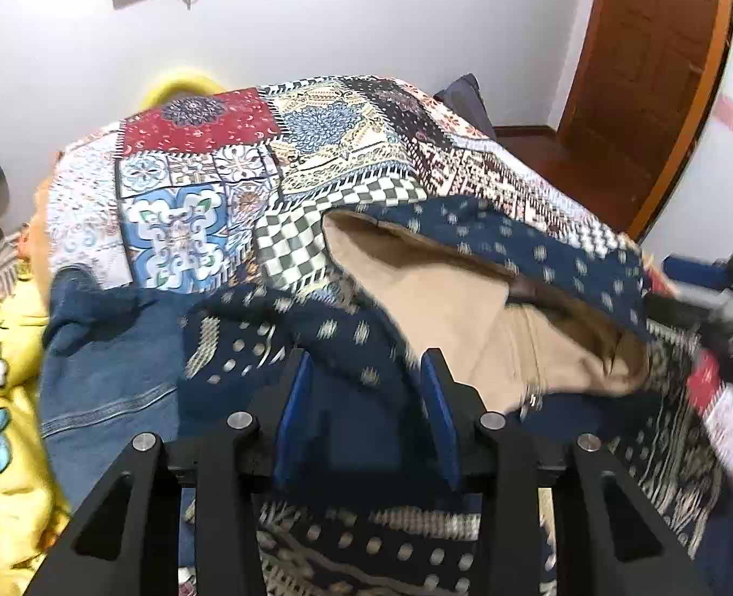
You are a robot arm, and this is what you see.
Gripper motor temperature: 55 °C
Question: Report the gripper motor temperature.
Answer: 55 °C

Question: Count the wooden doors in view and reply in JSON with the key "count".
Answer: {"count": 1}

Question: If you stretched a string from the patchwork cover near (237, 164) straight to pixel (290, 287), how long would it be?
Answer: approximately 19.9 centimeters

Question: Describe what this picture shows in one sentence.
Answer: A two-jawed black gripper is held over a dark blue patterned bag with a beige lining, which lies open among denim and other fabrics in front of a patchwork-patterned cloth.

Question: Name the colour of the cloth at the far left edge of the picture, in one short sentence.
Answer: It is yellow.

